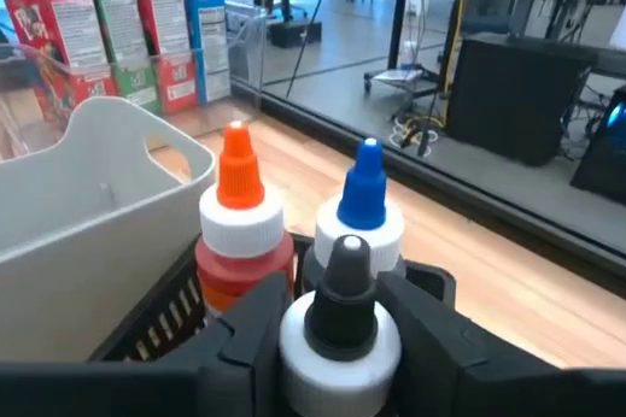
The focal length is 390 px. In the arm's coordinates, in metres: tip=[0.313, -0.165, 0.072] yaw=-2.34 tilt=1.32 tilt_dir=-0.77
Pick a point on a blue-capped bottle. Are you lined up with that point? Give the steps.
Blue-capped bottle: pixel (358, 212)
Spot straight below the gripper: below the picture
Offset right in the picture: about 0.006 m
Offset up in the picture: about 0.014 m
Picture right, in the arm's axes = (cos(yaw), sin(yaw)) = (cos(-2.34), sin(-2.34)) = (-0.696, -0.718)
Picture up, in the arm's axes = (-sin(yaw), cos(yaw)) = (0.718, -0.696)
Move = offset right * picture right + offset up * picture up = 0.006 * (-0.696, -0.718) + 0.014 * (0.718, -0.696) = (0.006, -0.014) m
Goal = tip + move = (0.313, -0.165) + (0.006, -0.014) = (0.319, -0.179) m
Distance to move = sqrt(0.006^2 + (-0.014)^2) = 0.015 m
Lined up (within 0.02 m)? 0.015 < 0.02, so yes
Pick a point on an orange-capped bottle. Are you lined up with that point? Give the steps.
Orange-capped bottle: pixel (244, 252)
Spot straight below the gripper: below the picture
Offset right in the picture: about -0.028 m
Offset up in the picture: about 0.016 m
Picture right, in the arm's axes = (cos(yaw), sin(yaw)) = (cos(-2.34), sin(-2.34)) = (-0.696, -0.718)
Picture up, in the arm's axes = (-sin(yaw), cos(yaw)) = (0.718, -0.696)
Move = offset right * picture right + offset up * picture up = -0.028 * (-0.696, -0.718) + 0.016 * (0.718, -0.696) = (0.031, 0.009) m
Goal = tip + move = (0.313, -0.165) + (0.031, 0.009) = (0.344, -0.156) m
Distance to move = sqrt(0.031^2 + 0.009^2) = 0.032 m
Lined up (within 0.02 m)? 0.032 >= 0.02, so no
